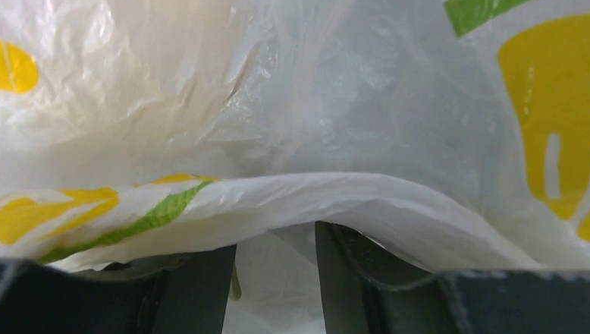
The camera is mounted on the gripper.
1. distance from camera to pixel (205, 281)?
102 millimeters.
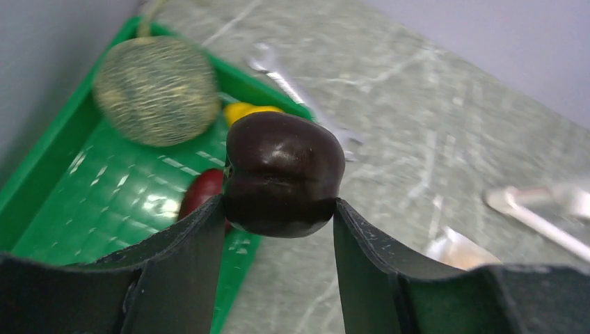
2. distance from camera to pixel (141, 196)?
364 millimeters.
